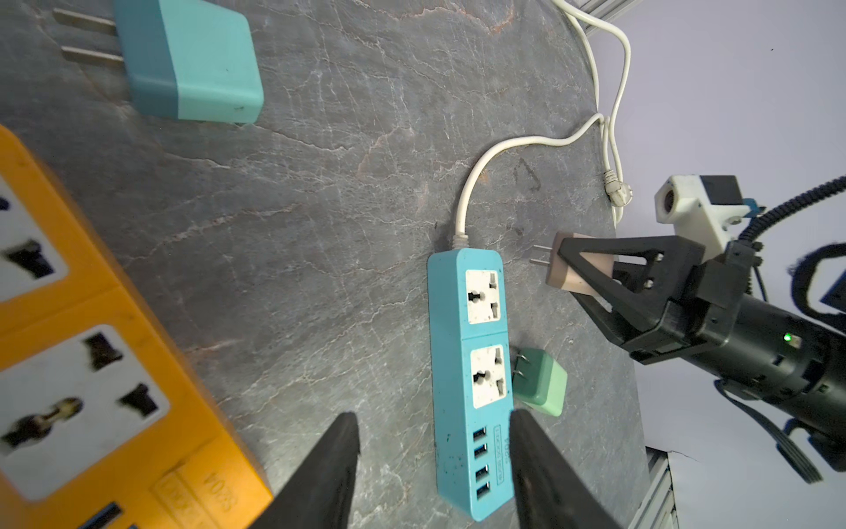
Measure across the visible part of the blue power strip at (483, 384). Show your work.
Physical size ≈ 5.6 cm
Edges: (433, 386), (511, 383)
Size in pixels = √((511 - 433)² + (386 - 383)²) = 78 px
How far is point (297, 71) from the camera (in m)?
0.173
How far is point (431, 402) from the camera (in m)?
0.206
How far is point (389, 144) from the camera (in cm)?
20.9
